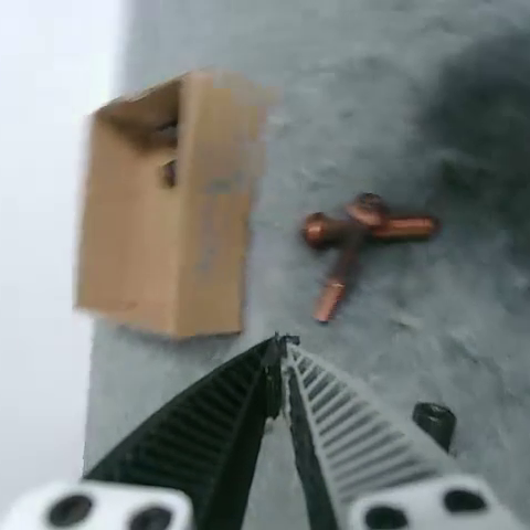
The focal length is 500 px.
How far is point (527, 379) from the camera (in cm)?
19.3
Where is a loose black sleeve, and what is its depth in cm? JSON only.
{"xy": [434, 420], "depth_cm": 20.8}
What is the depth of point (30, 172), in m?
0.43
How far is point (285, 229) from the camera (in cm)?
29.9
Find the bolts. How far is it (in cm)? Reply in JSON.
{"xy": [359, 239], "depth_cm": 23.8}
